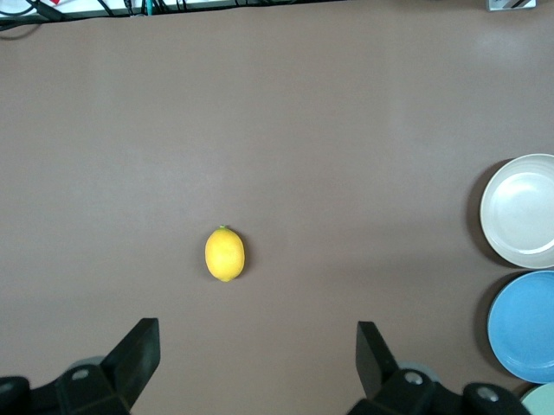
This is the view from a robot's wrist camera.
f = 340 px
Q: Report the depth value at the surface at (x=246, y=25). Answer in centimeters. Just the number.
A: 60.4
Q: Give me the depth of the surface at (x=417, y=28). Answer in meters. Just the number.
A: 0.605
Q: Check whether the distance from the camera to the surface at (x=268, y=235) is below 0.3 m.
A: No
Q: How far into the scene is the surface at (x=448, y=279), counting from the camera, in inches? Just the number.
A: 24.1
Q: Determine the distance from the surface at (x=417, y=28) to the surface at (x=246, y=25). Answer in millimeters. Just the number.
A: 312
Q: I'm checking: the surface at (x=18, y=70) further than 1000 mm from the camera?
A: No
